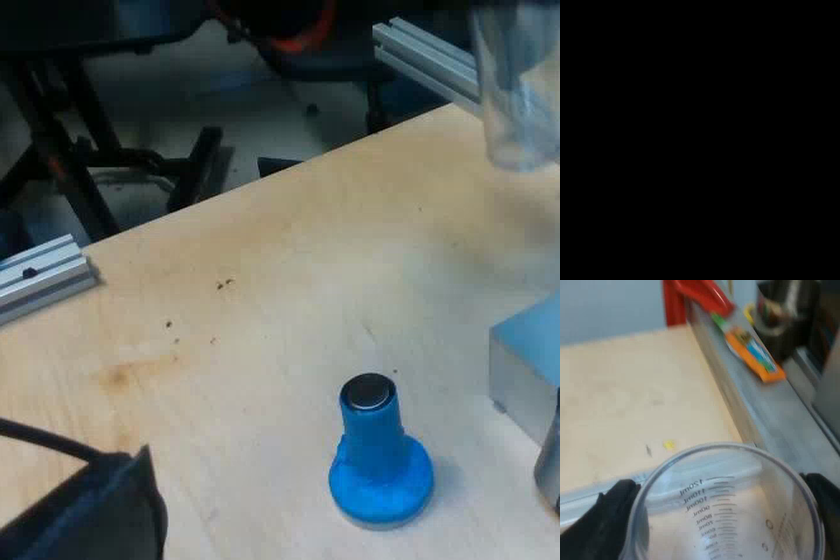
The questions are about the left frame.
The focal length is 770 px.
The physical width of the blue tamper at (377,451) comes out to four centimetres.
Seen from the camera, the blue tamper at (377,451) lies at a depth of thirty-five centimetres.
